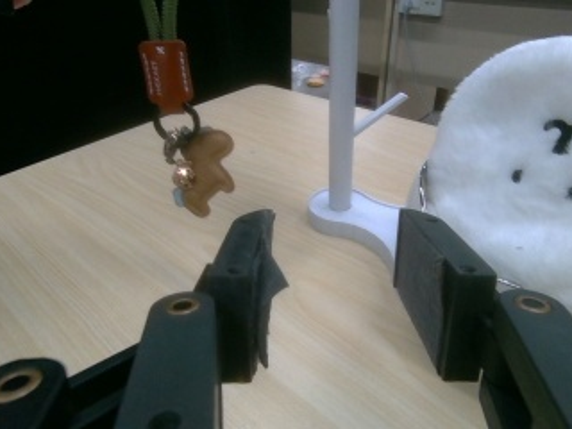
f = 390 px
Tell me: the spot at pixel (378,156) or the spot at pixel (335,279), which is nearer the camera?
Options: the spot at pixel (335,279) | the spot at pixel (378,156)
=> the spot at pixel (335,279)
Say the depth of the spot at pixel (338,317).
Options: 10.3 in | 40.7 in | 16.3 in | 25.7 in
=> 10.3 in
Camera-to-spot at pixel (33,227) range?
Options: 9.3 in | 21.1 in | 14.0 in
=> 14.0 in
What's the range from the camera to the spot at pixel (243,120)?
Options: 10.3 in | 30.8 in | 14.8 in | 21.4 in
=> 21.4 in
What's the z-distance of the spot at pixel (496,269) from the camera?
Options: 7.5 in | 12.4 in
=> 7.5 in
Depth to the spot at pixel (401,167), please.
Options: 8.4 in | 16.7 in
=> 16.7 in
need distance the spot at pixel (401,167) to the spot at pixel (243,120)
Options: 17.3 in | 9.2 in | 32.6 in | 4.9 in
=> 9.2 in
